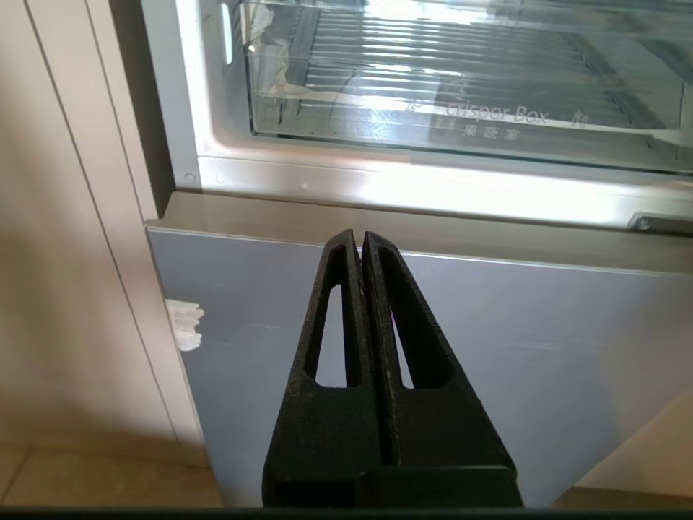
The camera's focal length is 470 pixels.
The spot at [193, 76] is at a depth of 39 centimeters.
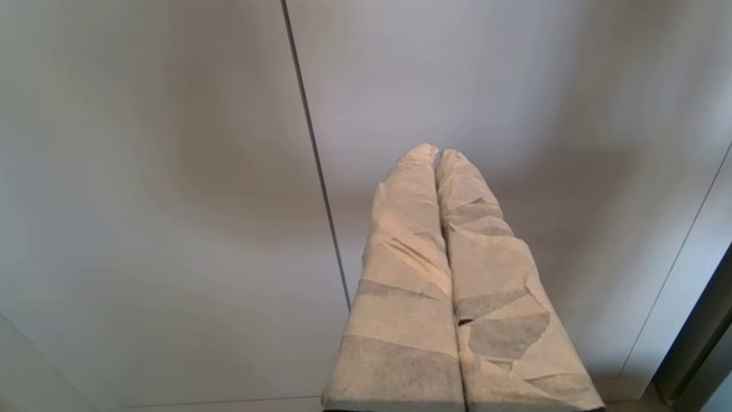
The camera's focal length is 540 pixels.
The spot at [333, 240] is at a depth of 67 centimeters.
